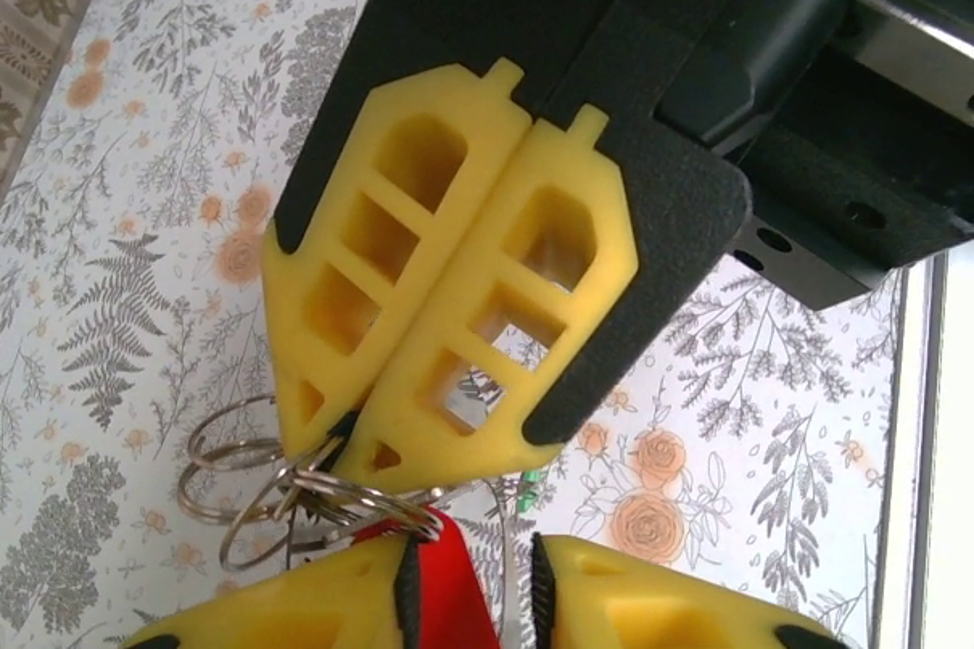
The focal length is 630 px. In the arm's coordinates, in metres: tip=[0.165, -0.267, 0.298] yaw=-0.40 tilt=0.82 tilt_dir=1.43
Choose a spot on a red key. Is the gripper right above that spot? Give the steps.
Red key: at (451, 632)
Where the gripper would land: (607, 554)
Error right in the image ≈ -0.007 m
Error up in the image ≈ -0.011 m
Image right, in the arm's axes = (cos(yaw), sin(yaw)) = (cos(-0.40), sin(-0.40)) = (0.921, -0.389)
Image up, in the arm's axes = (-sin(yaw), cos(yaw)) = (0.389, 0.921)
Move = error right × image right + error up × image up = -0.007 × (0.921, -0.389) + (-0.011) × (0.389, 0.921) = (-0.011, -0.007) m
New position = tip + move = (0.165, -0.267) + (-0.011, -0.007) = (0.154, -0.274) m
Length of the move = √((-0.011)² + (-0.007)²) = 0.013 m
Lined up (within 0.02 m)? 0.013 < 0.02, so yes
